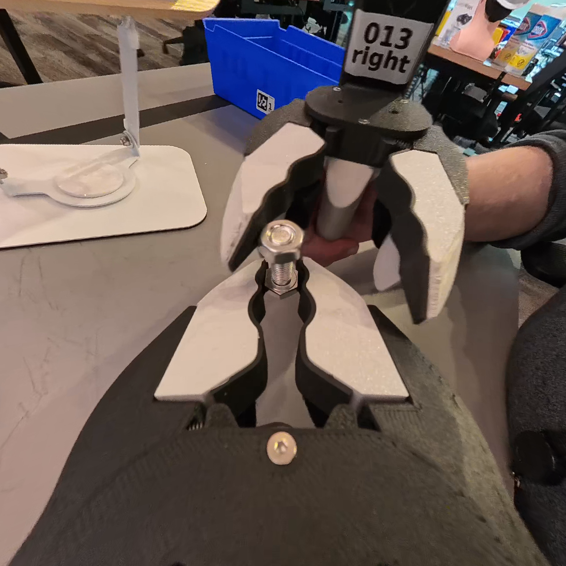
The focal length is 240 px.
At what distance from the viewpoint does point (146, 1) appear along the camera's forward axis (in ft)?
0.588

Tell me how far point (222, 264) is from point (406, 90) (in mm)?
199

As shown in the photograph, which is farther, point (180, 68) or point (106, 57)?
point (106, 57)

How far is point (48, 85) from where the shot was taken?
377 millimetres

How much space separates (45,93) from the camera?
36.3cm

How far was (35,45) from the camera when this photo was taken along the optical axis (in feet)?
6.745

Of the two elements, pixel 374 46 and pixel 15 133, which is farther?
pixel 15 133

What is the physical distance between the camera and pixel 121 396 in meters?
0.062

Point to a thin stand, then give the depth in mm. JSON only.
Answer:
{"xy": [171, 189], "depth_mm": 291}

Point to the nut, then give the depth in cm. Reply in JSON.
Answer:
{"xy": [280, 289], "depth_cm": 11.5}

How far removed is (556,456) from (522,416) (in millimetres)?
40

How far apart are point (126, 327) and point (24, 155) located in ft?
0.869

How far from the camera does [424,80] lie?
2.417 metres

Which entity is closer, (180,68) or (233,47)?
(233,47)

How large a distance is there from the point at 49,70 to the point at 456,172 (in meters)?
3.066

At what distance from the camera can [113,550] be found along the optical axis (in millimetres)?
37

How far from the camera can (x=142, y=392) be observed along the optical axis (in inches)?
2.48

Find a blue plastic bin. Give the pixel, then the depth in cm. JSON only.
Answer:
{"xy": [260, 61], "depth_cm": 37.8}

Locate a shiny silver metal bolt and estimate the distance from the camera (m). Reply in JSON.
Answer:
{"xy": [280, 242], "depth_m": 0.089}

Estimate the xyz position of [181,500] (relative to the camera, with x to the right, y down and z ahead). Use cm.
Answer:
(-1.8, 3.9, 4.2)

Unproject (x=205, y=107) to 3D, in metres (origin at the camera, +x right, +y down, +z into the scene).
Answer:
(-0.143, -0.325, 0.439)
